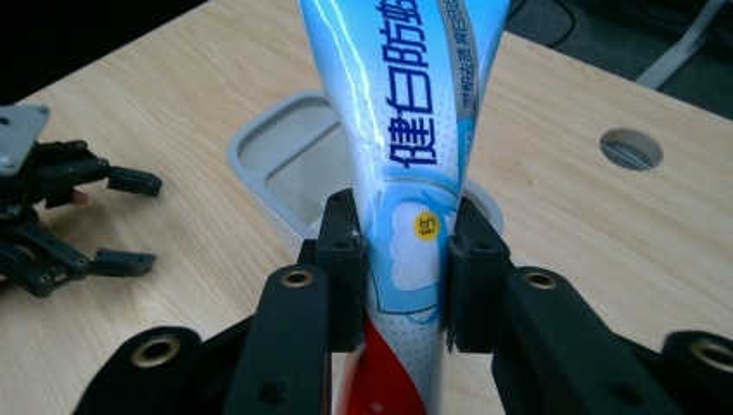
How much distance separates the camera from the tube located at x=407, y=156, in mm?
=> 82
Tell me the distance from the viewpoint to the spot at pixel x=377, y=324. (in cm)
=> 8.3
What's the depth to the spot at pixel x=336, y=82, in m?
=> 0.083
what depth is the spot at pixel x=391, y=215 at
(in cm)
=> 8.2
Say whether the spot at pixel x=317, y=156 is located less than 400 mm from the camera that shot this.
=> yes
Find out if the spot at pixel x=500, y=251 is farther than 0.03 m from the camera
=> yes
